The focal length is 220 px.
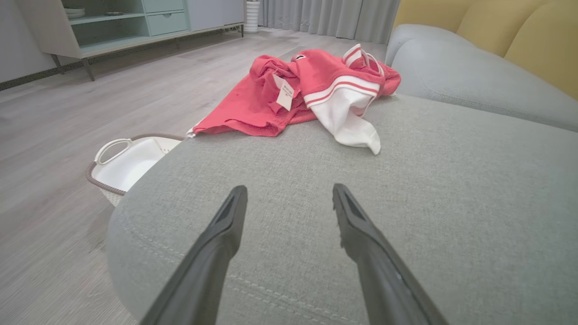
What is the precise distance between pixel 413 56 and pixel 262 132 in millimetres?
1071

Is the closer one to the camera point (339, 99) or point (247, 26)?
point (339, 99)

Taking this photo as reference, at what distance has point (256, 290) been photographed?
17.0cm

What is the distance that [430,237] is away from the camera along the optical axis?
0.626ft

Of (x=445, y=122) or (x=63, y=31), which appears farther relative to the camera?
(x=63, y=31)

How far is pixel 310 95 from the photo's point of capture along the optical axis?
311 mm

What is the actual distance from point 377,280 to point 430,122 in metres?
0.352

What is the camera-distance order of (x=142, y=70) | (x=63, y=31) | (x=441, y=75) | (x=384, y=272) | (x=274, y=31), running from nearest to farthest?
(x=384, y=272) < (x=441, y=75) < (x=63, y=31) < (x=142, y=70) < (x=274, y=31)

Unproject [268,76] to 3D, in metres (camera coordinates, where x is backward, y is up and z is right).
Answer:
(-0.314, 0.137, -0.030)

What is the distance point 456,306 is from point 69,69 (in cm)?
233.0

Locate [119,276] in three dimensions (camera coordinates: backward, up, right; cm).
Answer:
(-21.1, -10.3, -16.7)

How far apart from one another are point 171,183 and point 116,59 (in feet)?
7.268

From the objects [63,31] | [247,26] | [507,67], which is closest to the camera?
[507,67]

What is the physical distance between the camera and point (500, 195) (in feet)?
0.732

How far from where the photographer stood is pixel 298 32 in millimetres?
3446

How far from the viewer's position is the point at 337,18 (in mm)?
3250

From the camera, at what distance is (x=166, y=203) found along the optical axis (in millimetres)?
221

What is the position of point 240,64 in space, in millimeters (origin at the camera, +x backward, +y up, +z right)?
(-1858, 915, -406)

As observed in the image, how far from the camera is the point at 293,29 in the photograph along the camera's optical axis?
3.535 metres

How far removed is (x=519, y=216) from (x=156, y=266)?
13.65 inches

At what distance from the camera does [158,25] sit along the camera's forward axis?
1.657m

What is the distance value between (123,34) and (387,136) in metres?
2.077

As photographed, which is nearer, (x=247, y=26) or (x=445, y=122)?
(x=445, y=122)
